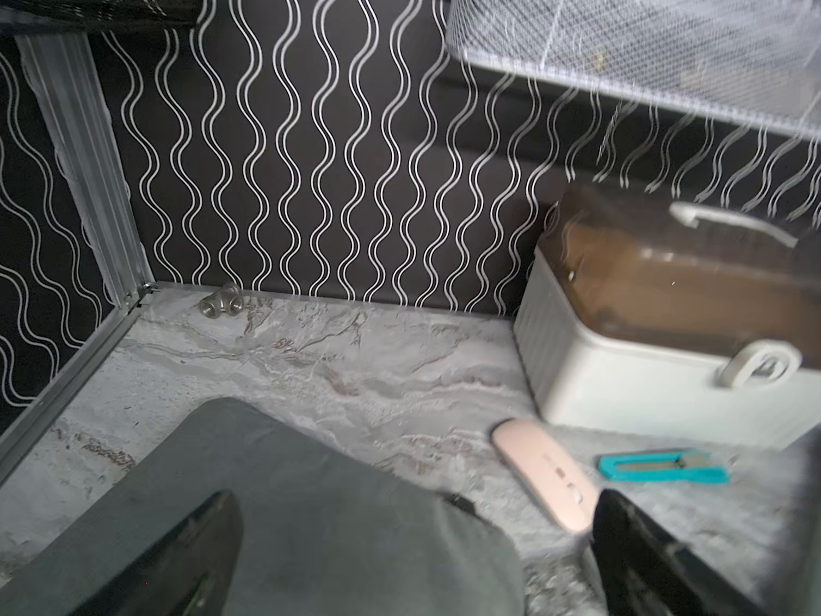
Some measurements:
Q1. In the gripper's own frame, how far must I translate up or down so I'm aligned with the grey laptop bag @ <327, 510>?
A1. Down: 159mm

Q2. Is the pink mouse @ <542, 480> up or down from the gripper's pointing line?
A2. Down

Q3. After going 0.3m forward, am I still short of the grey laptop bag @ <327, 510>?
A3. No

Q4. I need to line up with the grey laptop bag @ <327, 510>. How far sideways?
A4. Left: 71mm

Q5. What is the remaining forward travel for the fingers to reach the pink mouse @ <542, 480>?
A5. 188mm

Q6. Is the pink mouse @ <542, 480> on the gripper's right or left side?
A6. Right

